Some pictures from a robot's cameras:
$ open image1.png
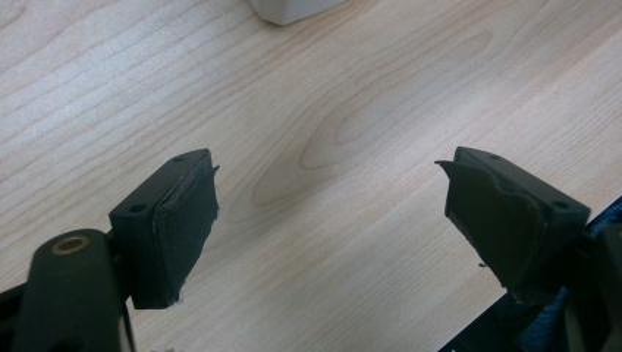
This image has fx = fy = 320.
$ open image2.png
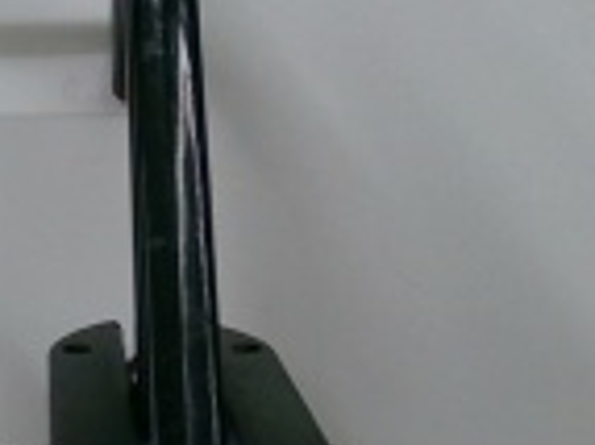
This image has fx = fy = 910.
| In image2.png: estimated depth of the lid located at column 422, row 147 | 20.1 cm |
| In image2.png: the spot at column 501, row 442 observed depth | 17.7 cm |
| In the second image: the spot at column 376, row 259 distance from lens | 18.8 cm |
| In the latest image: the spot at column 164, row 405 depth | 8.2 cm |
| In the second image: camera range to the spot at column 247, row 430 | 8.2 cm |
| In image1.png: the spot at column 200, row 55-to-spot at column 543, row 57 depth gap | 3.0 cm |
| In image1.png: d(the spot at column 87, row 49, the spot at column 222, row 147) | 7.3 cm |
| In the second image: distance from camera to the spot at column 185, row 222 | 8.8 cm |
